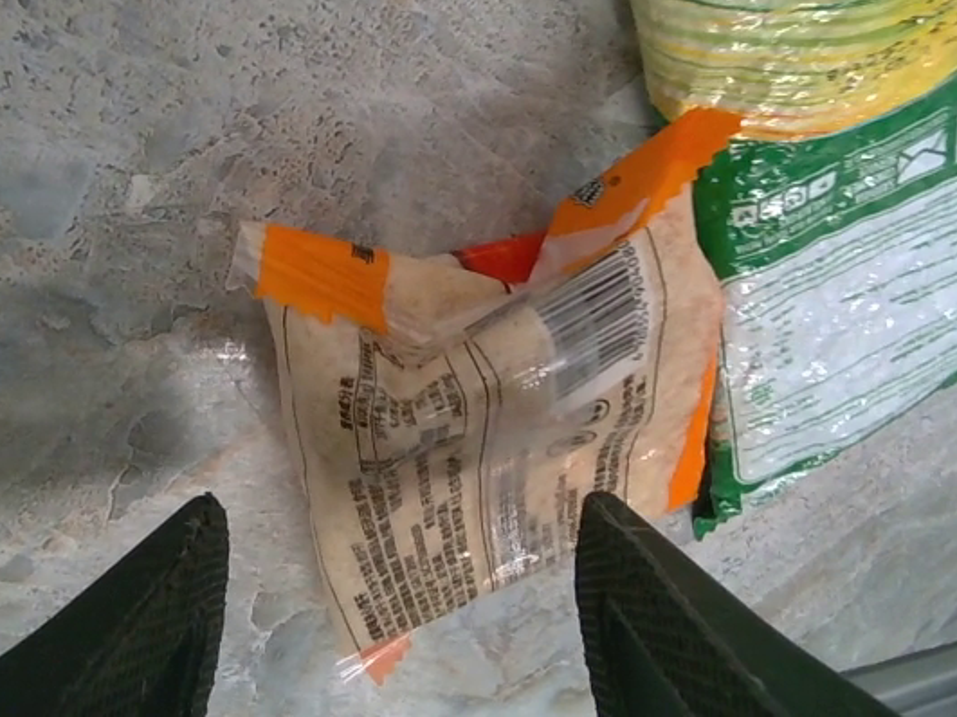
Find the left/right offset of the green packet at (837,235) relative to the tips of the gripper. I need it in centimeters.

right by 7.2

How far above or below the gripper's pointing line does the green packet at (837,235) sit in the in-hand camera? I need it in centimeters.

up by 2.8

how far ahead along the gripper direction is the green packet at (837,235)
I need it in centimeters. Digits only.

3.8

